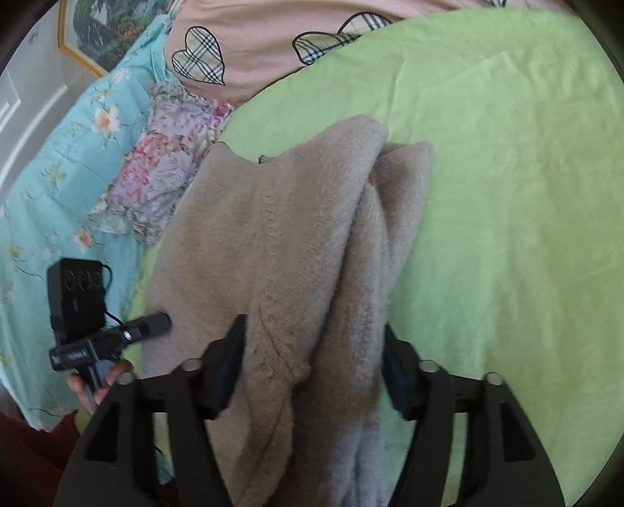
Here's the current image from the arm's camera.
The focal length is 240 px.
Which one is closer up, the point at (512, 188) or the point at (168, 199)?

The point at (512, 188)

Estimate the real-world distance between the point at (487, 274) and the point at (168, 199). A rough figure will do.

Approximately 63 cm

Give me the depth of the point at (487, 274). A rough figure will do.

Approximately 11 cm

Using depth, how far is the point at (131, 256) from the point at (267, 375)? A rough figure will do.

Approximately 61 cm

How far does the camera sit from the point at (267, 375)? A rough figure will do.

Approximately 8 cm

